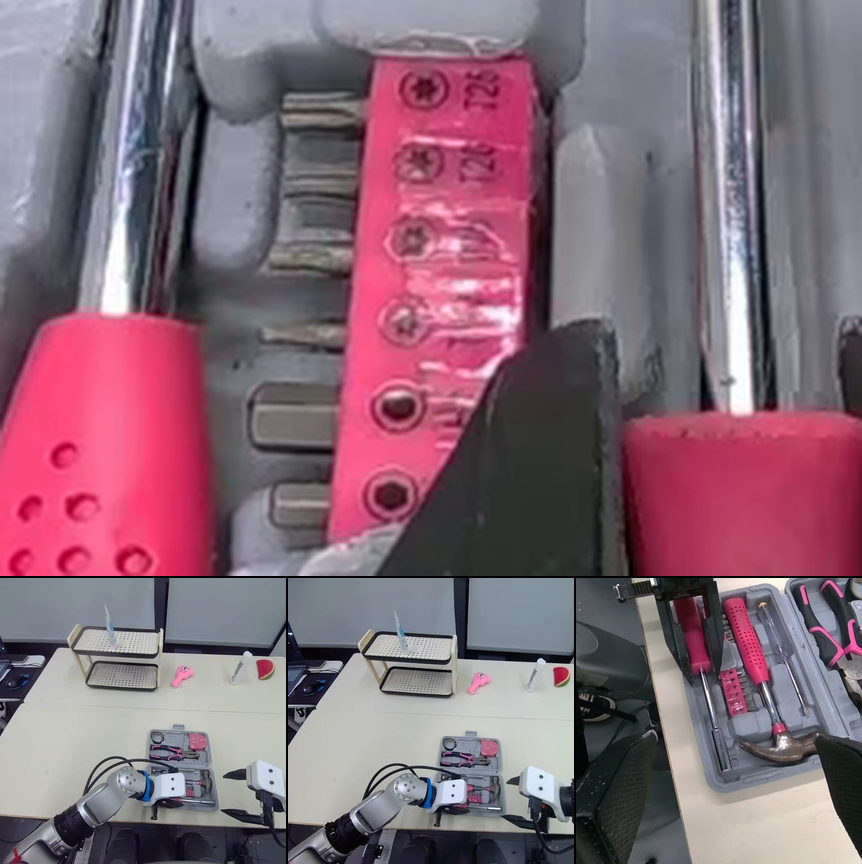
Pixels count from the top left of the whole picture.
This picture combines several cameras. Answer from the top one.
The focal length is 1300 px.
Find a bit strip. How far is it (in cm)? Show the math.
Location: (409, 297)
Opposite edges: (349, 292), (532, 309)
Size in the image = sqrt((532 - 349)**2 + (309 - 292)**2) = 184 px
Real size ~ 1.7 cm
Depth = focal length * real size / size in the image = 1300 * 1.7 / 184 = 12.0 cm
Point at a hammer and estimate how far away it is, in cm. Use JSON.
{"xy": [123, 436], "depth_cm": 10.9}
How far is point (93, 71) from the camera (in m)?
0.126
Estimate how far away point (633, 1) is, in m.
0.135
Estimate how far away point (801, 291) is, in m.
0.118
